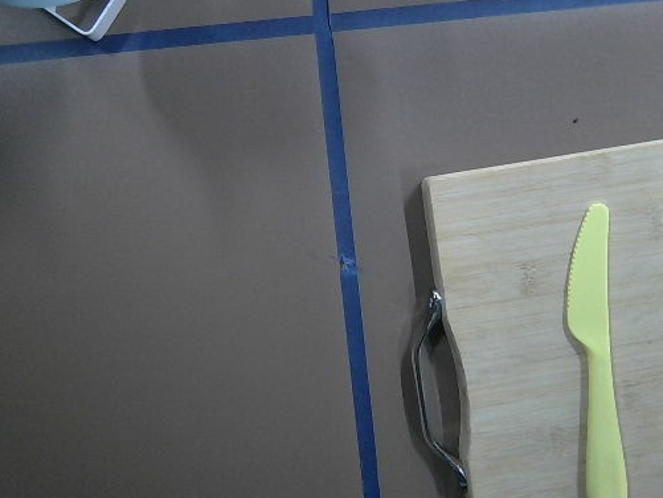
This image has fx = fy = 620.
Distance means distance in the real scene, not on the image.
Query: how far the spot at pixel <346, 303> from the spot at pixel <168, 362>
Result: ~10.5 cm
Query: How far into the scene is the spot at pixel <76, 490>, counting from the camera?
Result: It's about 35.0 cm away.
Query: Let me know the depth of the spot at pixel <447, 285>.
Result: I'd estimate 34.0 cm.
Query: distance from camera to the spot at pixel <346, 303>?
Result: Maybe 35.0 cm.
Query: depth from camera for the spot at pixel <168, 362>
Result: Close to 34.8 cm.
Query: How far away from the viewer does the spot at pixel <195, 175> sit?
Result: Its depth is about 34.1 cm.
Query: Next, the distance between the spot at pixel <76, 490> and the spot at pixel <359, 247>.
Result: About 21.1 cm, straight-line.
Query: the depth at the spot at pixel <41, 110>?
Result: About 33.4 cm.
